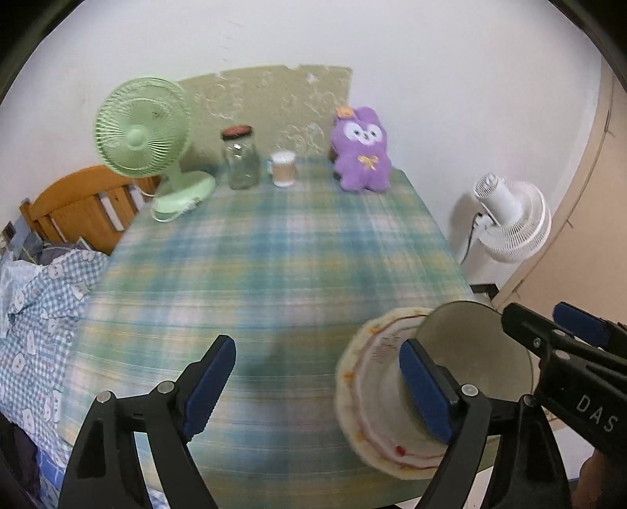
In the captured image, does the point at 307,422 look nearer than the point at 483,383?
No

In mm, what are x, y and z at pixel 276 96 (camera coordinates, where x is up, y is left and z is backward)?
(433, 96, -468)

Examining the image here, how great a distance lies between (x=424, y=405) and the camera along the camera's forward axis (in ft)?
0.26

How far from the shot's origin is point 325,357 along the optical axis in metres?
0.29

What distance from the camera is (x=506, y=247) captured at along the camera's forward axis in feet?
1.76

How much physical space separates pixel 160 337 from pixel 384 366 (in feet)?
0.99

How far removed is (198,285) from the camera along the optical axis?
0.35 meters

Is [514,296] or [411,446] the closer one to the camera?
[411,446]

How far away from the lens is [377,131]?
48.3 centimetres

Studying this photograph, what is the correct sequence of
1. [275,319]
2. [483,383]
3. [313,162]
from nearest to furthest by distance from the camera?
[483,383] < [275,319] < [313,162]

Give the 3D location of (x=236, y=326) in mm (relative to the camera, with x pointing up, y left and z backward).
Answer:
(-72, 107, -307)

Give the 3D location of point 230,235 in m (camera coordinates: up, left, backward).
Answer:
(0.071, 0.158, -0.423)

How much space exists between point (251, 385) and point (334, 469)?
5.49 inches

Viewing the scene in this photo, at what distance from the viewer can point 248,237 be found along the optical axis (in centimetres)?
42.0

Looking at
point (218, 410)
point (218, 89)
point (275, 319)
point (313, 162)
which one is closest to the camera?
point (218, 410)

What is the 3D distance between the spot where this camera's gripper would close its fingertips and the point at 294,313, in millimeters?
198

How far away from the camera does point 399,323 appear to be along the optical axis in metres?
0.26

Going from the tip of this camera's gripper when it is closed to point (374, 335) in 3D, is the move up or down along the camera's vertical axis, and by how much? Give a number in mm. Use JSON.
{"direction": "down", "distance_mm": 34}

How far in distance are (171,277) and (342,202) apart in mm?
368

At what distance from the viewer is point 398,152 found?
59.9 centimetres

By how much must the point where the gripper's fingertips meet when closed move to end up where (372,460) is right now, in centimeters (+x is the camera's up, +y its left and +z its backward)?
(-14.1, -5.4, -4.1)

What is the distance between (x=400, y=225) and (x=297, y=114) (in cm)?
37.8

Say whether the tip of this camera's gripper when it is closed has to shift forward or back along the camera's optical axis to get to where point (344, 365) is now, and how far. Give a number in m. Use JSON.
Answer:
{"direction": "forward", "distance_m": 0.108}

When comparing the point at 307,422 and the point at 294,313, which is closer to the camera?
the point at 307,422

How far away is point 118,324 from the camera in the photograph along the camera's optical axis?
0.29 metres

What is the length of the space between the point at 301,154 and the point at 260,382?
1.870ft

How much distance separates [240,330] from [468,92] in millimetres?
795
